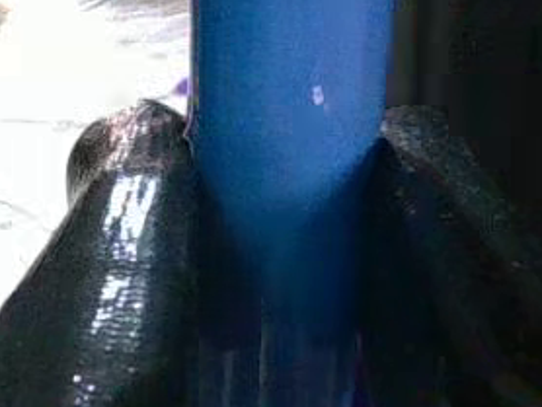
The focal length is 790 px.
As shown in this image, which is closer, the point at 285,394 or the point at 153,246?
the point at 153,246

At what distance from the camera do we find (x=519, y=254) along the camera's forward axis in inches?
2.75

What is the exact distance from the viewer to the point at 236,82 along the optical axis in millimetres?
77

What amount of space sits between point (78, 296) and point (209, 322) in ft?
0.091

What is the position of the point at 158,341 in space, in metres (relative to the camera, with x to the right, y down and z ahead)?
(-0.009, 0.010, 0.062)

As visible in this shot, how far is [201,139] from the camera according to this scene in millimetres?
82

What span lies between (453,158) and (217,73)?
2.5cm

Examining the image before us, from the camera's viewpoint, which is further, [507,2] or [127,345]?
[507,2]

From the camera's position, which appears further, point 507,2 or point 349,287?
point 507,2

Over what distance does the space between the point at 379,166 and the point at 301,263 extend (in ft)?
0.042

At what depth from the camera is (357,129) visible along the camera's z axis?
80 mm

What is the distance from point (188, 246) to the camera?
0.073m

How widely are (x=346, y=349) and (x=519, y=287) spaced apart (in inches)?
1.19

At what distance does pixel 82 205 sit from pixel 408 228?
0.030m

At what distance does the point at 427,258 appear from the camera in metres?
0.071

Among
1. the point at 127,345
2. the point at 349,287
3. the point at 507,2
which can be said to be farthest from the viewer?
the point at 507,2

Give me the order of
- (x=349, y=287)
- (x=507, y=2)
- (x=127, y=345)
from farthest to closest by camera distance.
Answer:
(x=507, y=2) > (x=349, y=287) > (x=127, y=345)

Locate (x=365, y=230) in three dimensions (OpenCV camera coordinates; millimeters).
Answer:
(10, 3, 87)

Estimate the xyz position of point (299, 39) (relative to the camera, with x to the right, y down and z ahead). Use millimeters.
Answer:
(3, -15, 74)

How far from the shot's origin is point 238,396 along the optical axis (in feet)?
0.307

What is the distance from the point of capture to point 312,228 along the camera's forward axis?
3.26 inches

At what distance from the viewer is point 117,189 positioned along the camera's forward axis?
0.075 m

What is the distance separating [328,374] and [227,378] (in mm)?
11
